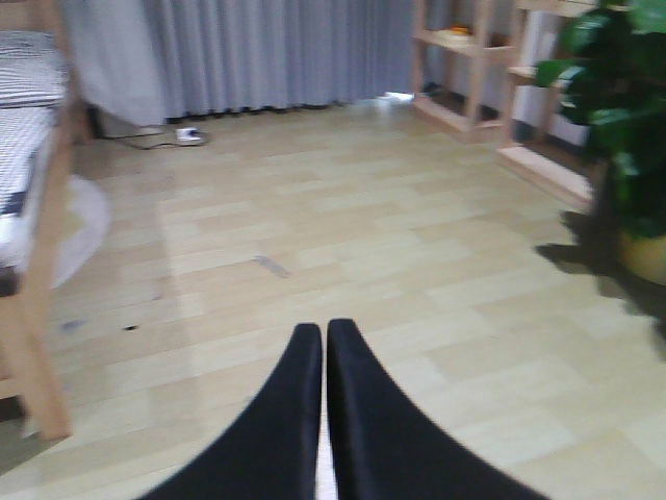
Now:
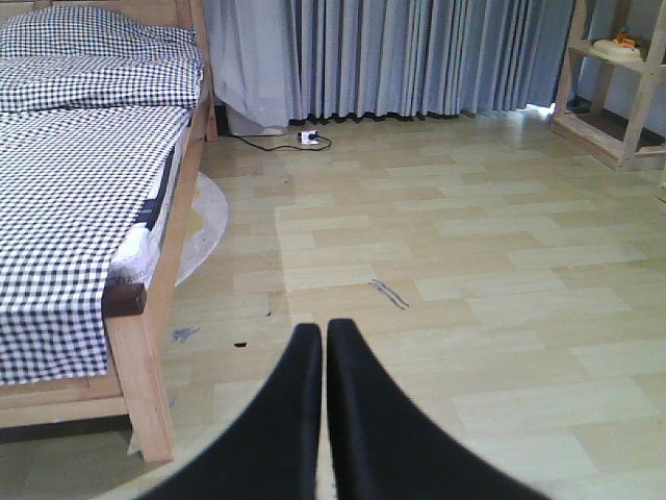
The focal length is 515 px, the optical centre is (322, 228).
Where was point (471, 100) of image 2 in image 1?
[339, 91]
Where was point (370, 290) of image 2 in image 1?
[254, 265]
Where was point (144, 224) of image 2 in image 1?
[14, 214]
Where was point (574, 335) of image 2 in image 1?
[429, 280]
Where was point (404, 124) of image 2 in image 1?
[279, 116]
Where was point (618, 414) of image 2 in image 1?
[463, 335]
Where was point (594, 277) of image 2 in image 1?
[445, 232]
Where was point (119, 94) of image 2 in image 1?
out of view
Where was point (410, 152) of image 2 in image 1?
[286, 141]
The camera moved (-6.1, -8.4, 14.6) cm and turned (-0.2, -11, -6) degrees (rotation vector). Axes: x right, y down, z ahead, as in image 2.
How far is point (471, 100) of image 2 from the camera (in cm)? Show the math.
Same point in image 1: (339, 91)
Lens distortion: small
With the camera's turn undone = (339, 91) rotated by (0.2, 11, 6) degrees = (455, 93)
Parallax in x = 455 - 471 = -16 px
Pixels from centre = 455 - 322 = 133 px
Depth = (focal length * move right - pixels from centre * move ahead) / parallax = (515 * (-6.1) - 133 * 14.6) / (-16) = (-3141.5 - 1941.8) / (-16) = -5083.3 / (-16) = 317.7 cm
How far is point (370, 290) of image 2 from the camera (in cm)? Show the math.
Same point in image 1: (254, 265)
Lens distortion: small
With the camera's turn undone = (254, 265) rotated by (0.2, 11, 6) degrees = (350, 261)
Parallax in y = 261 - 290 = -29 px
Pixels from centre = 261 - 228 = 33 px
Depth = (focal length * move down - pixels from centre * move ahead) / parallax = (515 * (-8.4) - 33 * 14.6) / (-29) = (-4326 - 481.8) / (-29) = -4807.8 / (-29) = 165.8 cm
